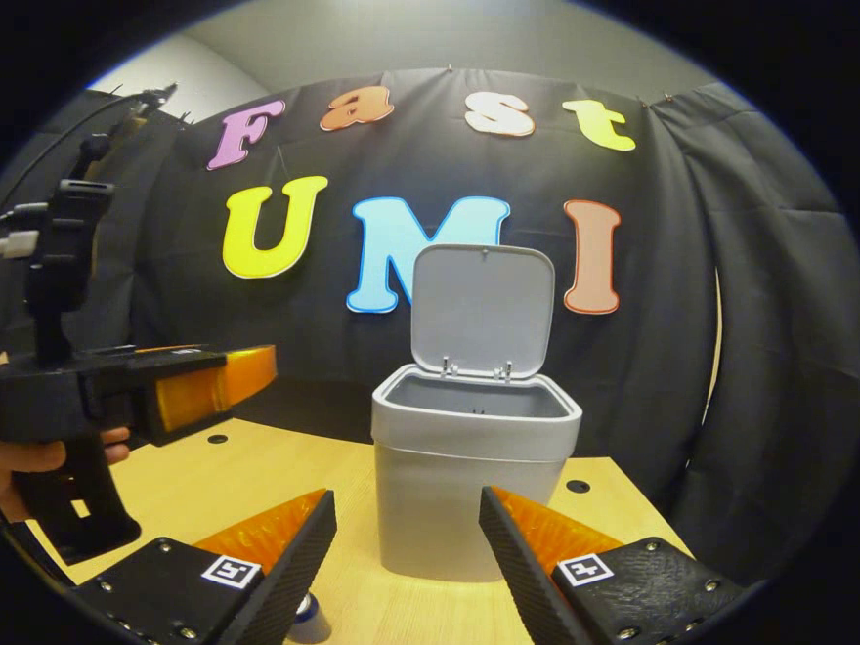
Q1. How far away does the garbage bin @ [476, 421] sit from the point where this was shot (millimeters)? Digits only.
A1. 221

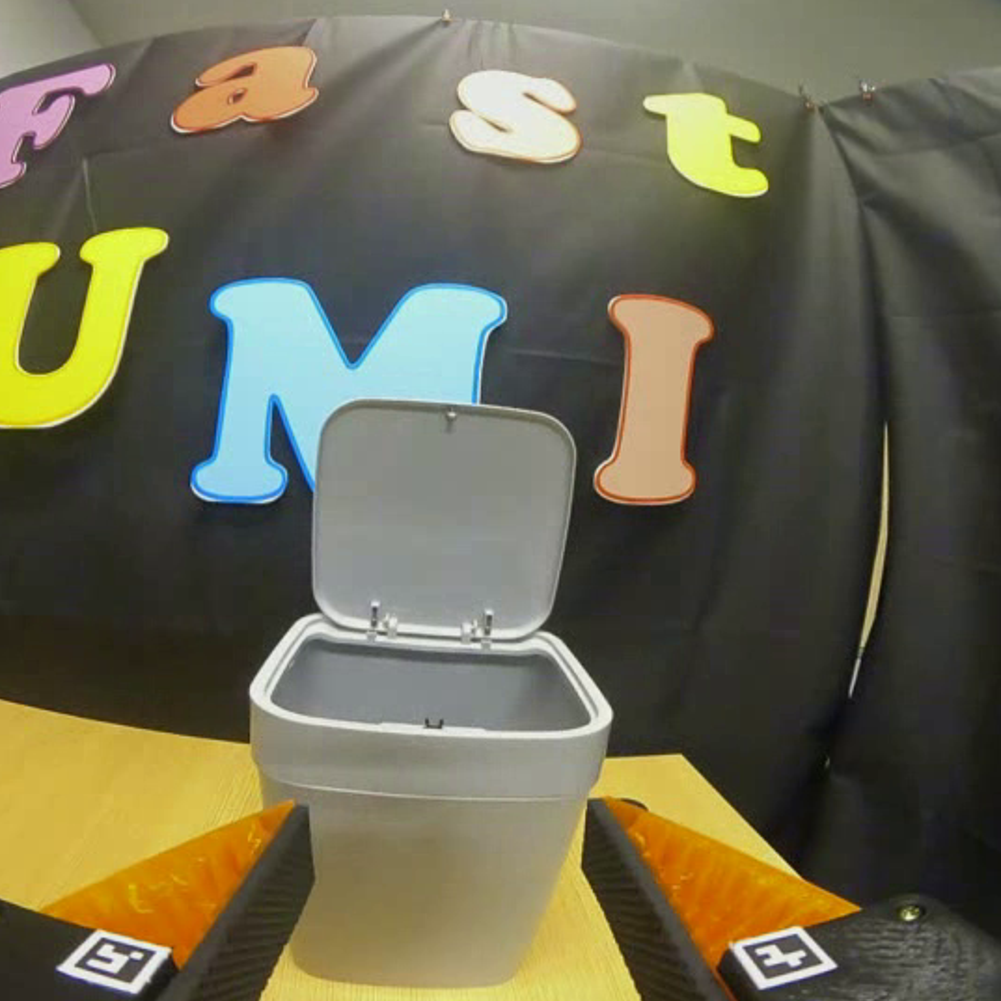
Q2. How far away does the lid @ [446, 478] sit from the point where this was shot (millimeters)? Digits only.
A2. 414

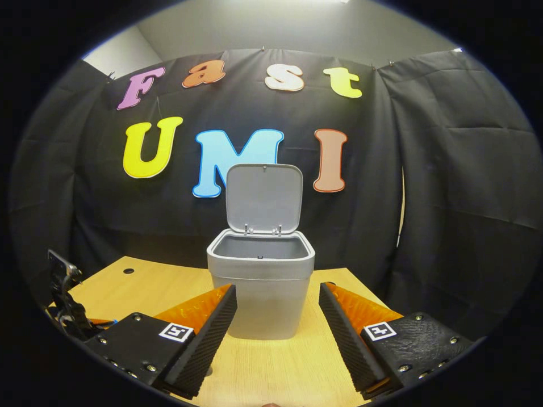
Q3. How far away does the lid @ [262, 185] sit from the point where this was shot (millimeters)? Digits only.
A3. 424

